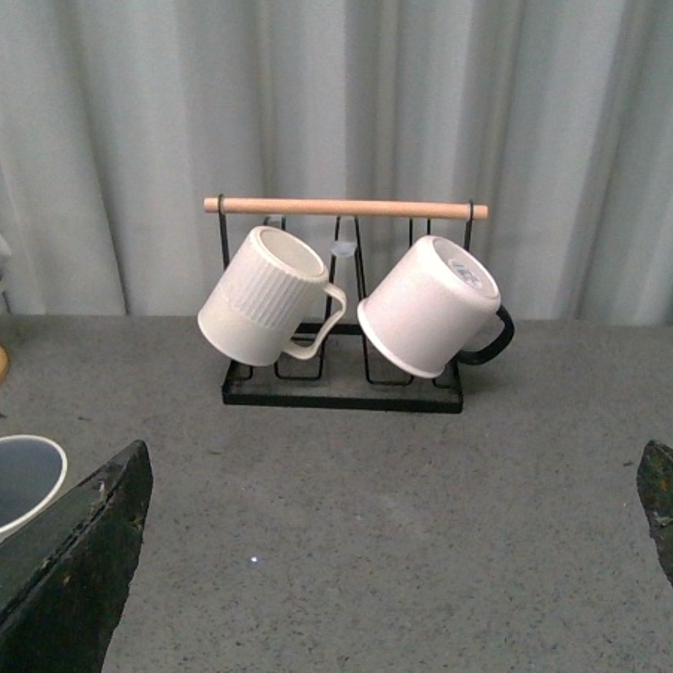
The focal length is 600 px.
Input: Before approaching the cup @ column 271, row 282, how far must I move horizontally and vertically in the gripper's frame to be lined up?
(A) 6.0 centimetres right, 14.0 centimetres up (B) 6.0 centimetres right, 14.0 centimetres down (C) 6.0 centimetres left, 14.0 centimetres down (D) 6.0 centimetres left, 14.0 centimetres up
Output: (C) 6.0 centimetres left, 14.0 centimetres down
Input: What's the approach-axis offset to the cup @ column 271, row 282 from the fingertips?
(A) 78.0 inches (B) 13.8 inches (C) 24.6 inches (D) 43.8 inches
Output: (B) 13.8 inches
